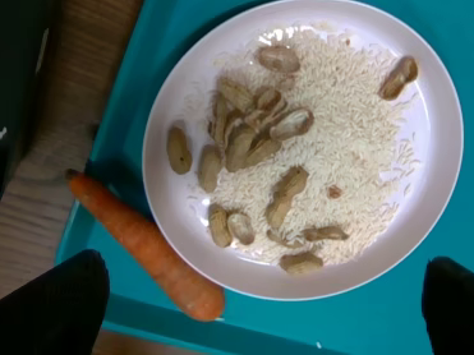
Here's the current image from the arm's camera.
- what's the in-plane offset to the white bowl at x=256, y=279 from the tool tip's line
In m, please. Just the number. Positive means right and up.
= -0.006, -0.131
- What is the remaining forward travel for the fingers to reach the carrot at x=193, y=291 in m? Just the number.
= 0.106
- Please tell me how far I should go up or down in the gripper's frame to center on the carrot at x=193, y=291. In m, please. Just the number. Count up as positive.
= -0.124
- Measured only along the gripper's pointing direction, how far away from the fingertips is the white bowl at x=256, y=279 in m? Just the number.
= 0.123
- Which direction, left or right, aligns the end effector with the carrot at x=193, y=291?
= left
